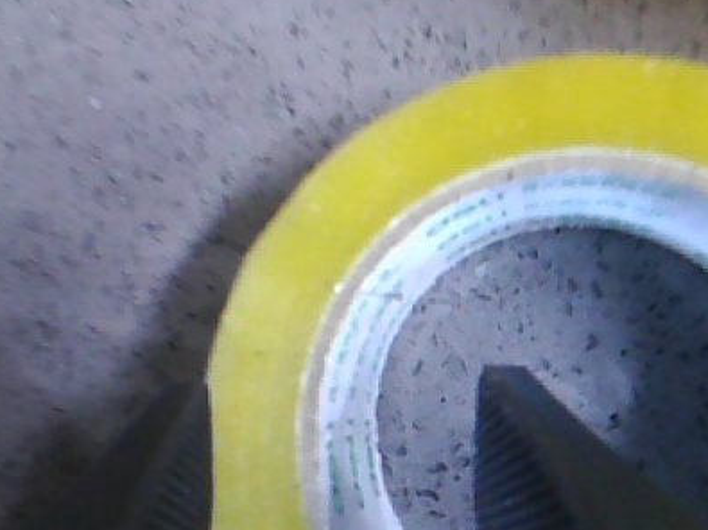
<question>i need the depth for point (171,432)</question>
<answer>10.0 centimeters</answer>
<question>What distance is point (298,495) from the camera at?</question>
<answer>16.1 centimeters</answer>
<question>Point (271,188) or point (682,385), farther from camera?</question>
<answer>Point (271,188)</answer>
<question>Find the depth of point (330,468).</question>
<answer>16.6 centimeters</answer>
<question>From this vantage point, how far off is point (88,364)?</question>
<answer>20.3 centimeters</answer>
<question>depth of point (705,410)</question>
<answer>16.9 centimeters</answer>
<question>Please determine how far apart point (88,364) and point (298,495) are.</question>
<answer>6.8 centimeters</answer>
